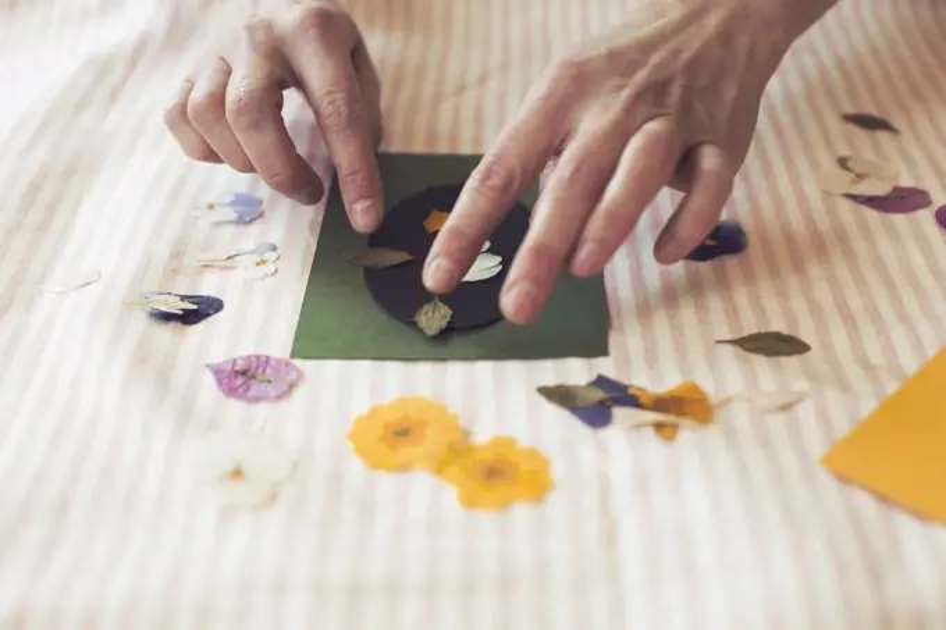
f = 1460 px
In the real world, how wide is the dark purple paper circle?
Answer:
2 inches
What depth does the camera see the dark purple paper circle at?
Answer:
24 inches
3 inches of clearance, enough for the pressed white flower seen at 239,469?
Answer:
yes
